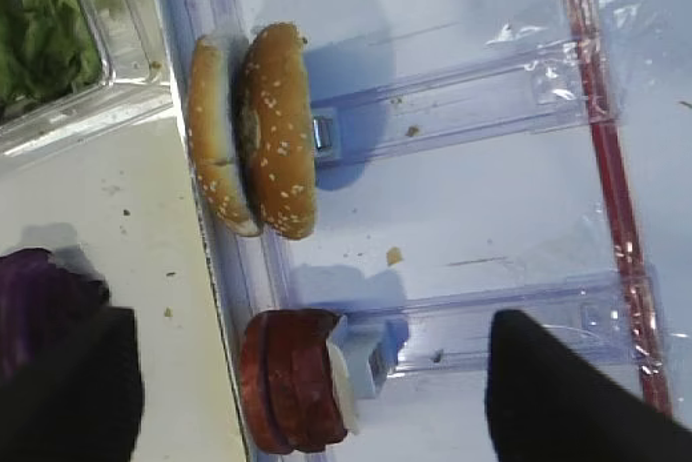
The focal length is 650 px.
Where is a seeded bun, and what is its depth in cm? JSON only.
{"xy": [277, 145], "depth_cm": 24.4}
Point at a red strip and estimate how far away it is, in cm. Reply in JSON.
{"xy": [582, 7], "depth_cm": 28.7}
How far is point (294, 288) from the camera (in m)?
0.339
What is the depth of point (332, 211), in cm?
32.9
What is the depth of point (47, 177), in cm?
37.7
